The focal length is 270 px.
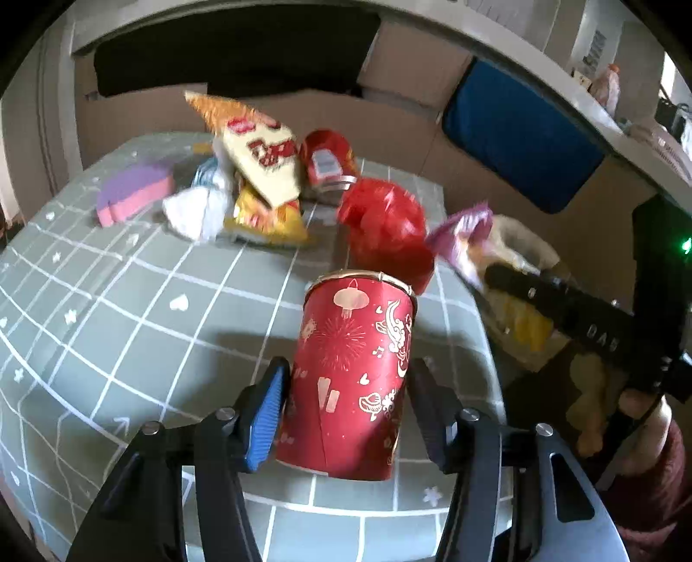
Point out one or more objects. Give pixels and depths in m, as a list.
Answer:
- grey checked tablecloth (151, 303): 0.157 m
- yellow wrapper (267, 221): 0.216 m
- red plastic bag (385, 225): 0.183 m
- purple-pink block (133, 190): 0.198 m
- red paper cup (354, 372): 0.091 m

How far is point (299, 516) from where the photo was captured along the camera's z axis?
98mm

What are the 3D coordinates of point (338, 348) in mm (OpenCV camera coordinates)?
(-3, 21, 95)

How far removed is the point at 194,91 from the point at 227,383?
53.3 centimetres

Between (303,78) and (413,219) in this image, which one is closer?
(413,219)

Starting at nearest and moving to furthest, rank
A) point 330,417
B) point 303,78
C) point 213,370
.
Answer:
1. point 330,417
2. point 213,370
3. point 303,78

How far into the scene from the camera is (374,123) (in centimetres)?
39.7

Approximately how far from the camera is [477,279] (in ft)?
0.59

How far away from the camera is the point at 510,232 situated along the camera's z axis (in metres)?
0.39

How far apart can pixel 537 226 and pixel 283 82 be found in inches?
24.14

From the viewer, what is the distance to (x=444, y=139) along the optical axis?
0.40 metres

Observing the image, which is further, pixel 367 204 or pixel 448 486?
pixel 367 204

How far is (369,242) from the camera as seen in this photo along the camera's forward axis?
0.624ft

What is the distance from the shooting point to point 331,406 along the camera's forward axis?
86 mm

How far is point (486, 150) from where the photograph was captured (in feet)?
1.29

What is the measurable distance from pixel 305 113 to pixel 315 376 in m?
0.46

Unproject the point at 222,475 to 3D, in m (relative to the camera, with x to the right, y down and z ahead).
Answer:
(-0.030, 0.044, 0.048)

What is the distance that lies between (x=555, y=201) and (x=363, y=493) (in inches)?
25.15
